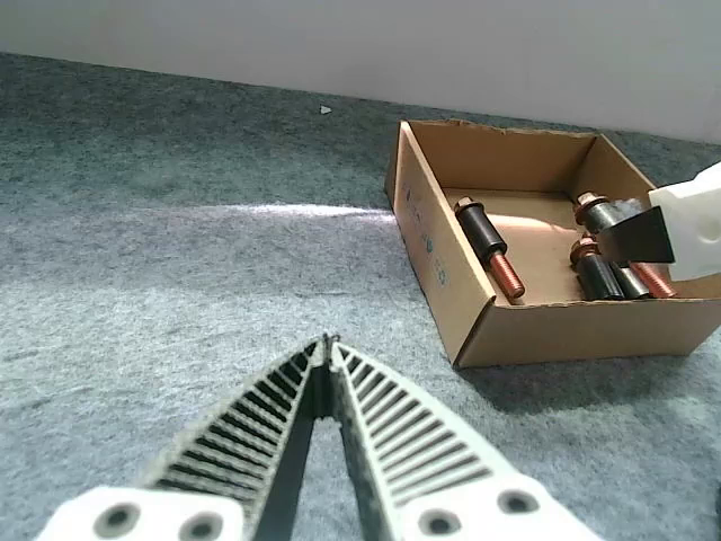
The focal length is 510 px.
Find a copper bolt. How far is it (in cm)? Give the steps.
Location: (501, 269)
Edge pixels: (492, 255), (519, 297)
Span in pixels = √((519 - 492)² + (297 - 255)²) = 50 px
Real span ≈ 3.0 cm
Depth = focal length · real span / span in pixels = 510 · 3.0 / 50 = 30.6 cm
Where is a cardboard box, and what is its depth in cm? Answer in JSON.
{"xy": [526, 174], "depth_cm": 36.7}
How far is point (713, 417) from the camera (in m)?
0.259
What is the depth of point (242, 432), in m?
0.094
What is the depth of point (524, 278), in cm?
30.7
